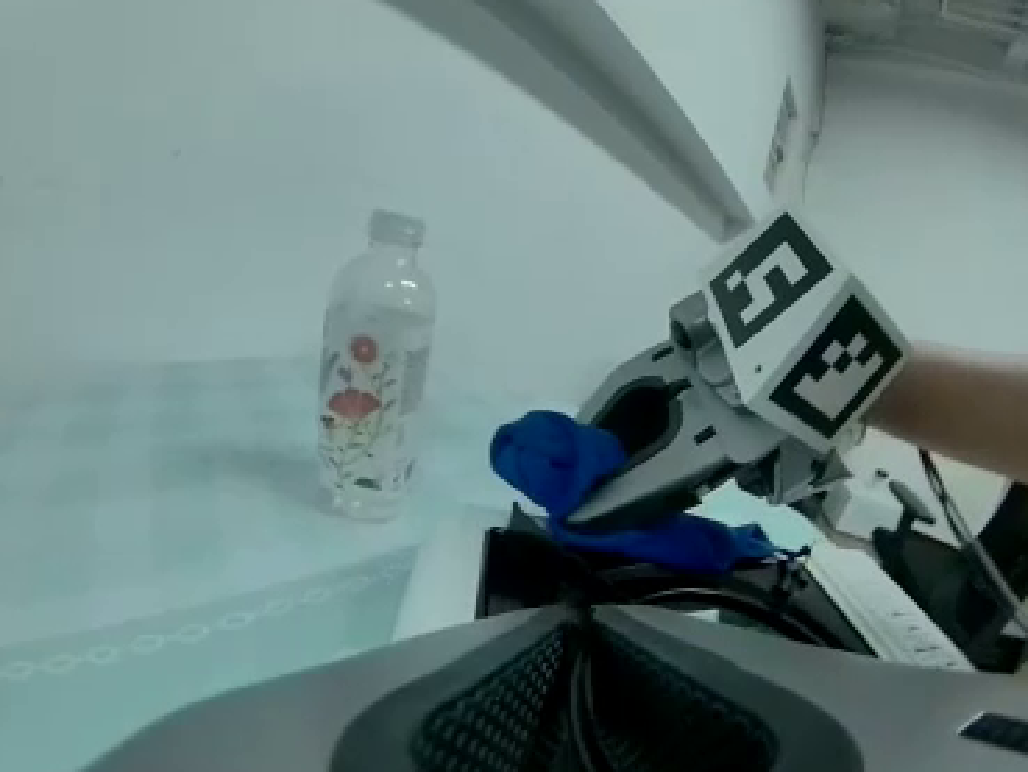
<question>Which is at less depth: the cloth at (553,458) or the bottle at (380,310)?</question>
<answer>It looks like the cloth is nearer.</answer>
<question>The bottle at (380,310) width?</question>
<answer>I'd put it at 7 cm.</answer>
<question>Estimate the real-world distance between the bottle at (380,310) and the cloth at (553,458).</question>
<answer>Just about 16 cm.</answer>
